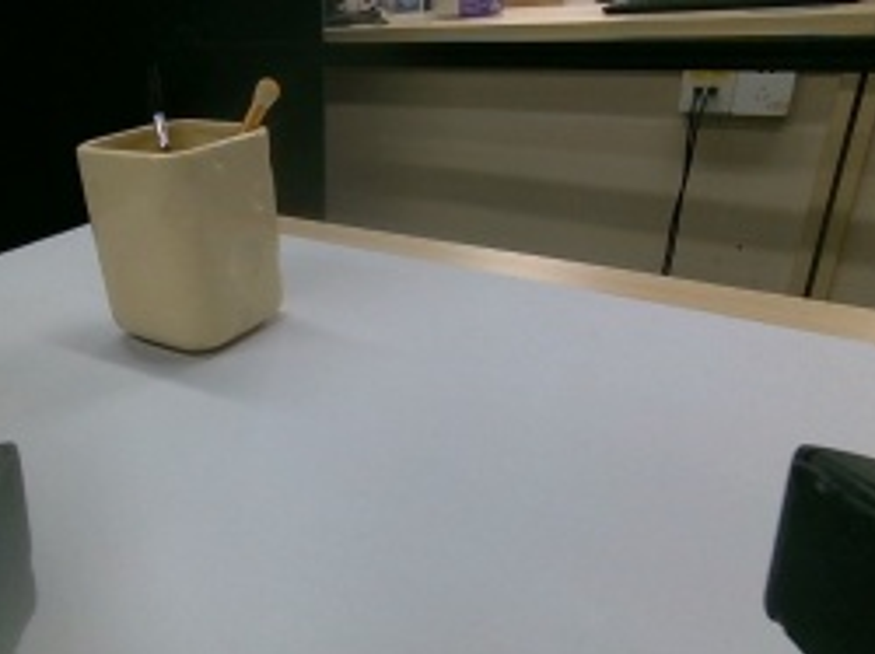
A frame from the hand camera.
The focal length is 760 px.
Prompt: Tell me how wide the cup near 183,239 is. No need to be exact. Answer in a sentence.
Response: Side to side, the width of the cup near 183,239 is about 10 centimetres.

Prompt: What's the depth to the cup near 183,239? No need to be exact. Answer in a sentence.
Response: The distance between the lens and the cup near 183,239 is 39 centimetres.

